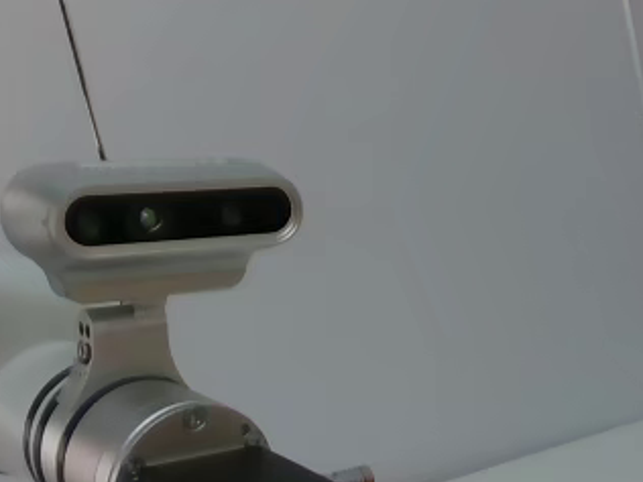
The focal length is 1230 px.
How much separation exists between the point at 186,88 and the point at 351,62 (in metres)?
0.116

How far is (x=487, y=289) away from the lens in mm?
897

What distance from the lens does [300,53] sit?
86.1 centimetres

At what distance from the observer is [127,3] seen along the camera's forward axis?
0.834 meters

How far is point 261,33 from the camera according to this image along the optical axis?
2.805ft

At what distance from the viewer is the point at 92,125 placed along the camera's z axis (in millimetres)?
828

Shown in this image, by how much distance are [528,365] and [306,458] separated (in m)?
0.179

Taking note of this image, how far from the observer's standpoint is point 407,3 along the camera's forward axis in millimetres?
877

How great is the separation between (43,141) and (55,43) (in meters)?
0.063

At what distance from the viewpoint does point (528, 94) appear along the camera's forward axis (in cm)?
89.9

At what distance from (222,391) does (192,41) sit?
240mm

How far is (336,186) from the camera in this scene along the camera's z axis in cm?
87.1

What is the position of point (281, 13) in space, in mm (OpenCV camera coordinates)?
(-27, -156, 858)

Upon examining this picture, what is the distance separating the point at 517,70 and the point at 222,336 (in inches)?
11.31

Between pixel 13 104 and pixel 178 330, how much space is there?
0.182 meters

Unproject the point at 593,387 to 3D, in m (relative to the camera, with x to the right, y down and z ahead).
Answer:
(0.206, 0.111, 0.918)

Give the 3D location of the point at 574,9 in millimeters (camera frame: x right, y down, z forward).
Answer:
(186, -170, 904)

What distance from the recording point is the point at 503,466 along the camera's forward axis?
892mm
